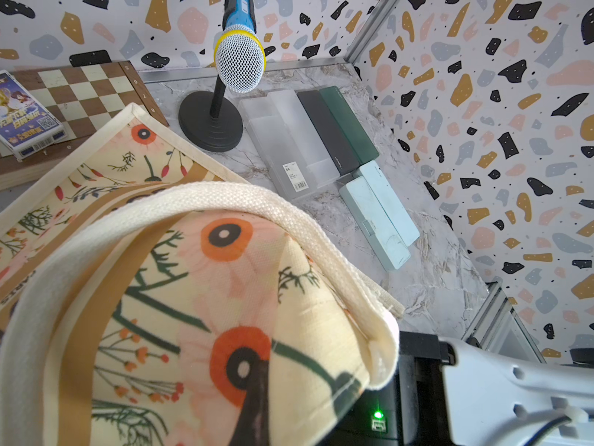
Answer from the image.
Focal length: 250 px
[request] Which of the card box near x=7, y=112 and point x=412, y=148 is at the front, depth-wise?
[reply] Looking at the card box near x=7, y=112 and point x=412, y=148, the camera sits closer to the card box near x=7, y=112.
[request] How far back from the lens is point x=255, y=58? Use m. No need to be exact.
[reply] Looking through the camera, point x=255, y=58 is about 0.25 m away.
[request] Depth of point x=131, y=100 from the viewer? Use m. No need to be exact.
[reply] Point x=131, y=100 lies at roughly 0.36 m from the camera.
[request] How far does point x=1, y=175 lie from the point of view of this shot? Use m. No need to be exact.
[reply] The camera is separated from point x=1, y=175 by 0.26 m.
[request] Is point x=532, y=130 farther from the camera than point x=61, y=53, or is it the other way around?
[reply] Of point x=532, y=130 and point x=61, y=53, the camera is farther from point x=532, y=130.
